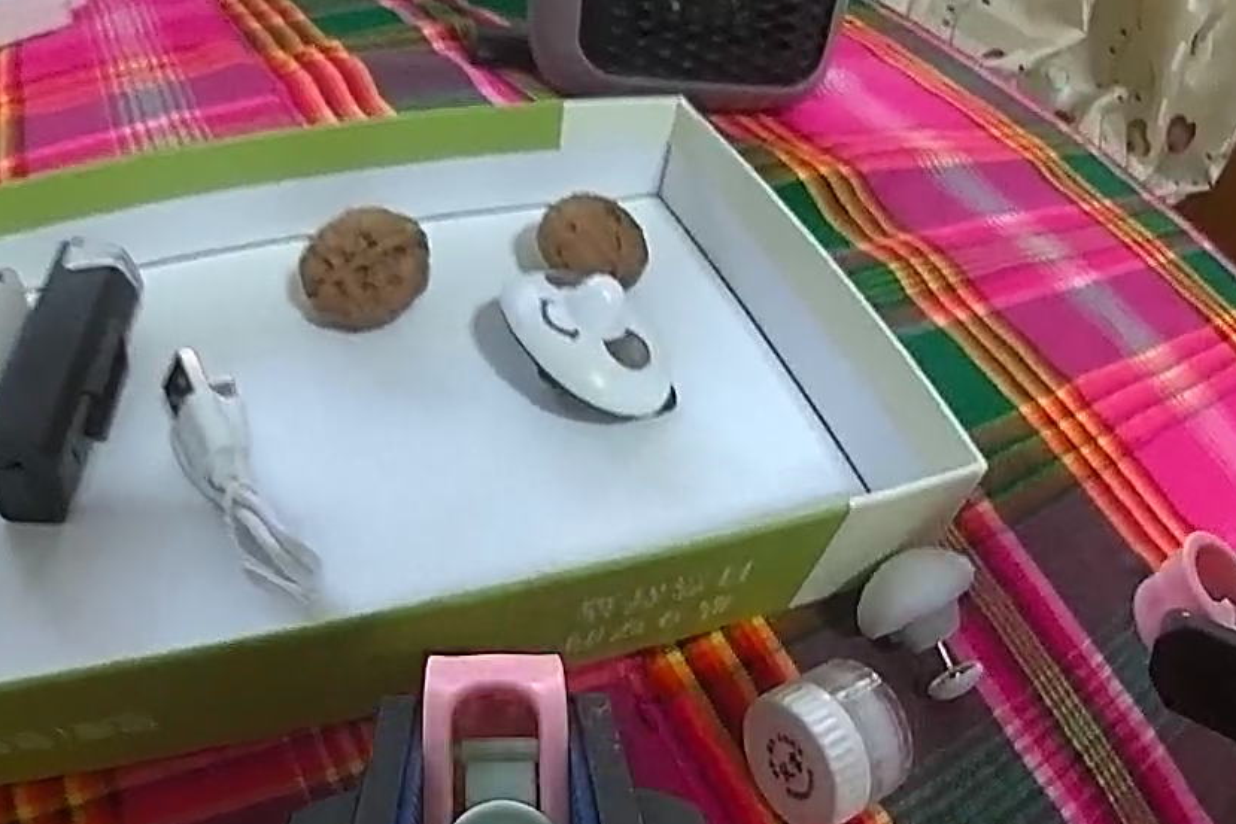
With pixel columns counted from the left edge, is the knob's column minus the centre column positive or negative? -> Positive
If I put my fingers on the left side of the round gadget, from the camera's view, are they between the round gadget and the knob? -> No
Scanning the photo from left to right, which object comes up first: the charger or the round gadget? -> The charger
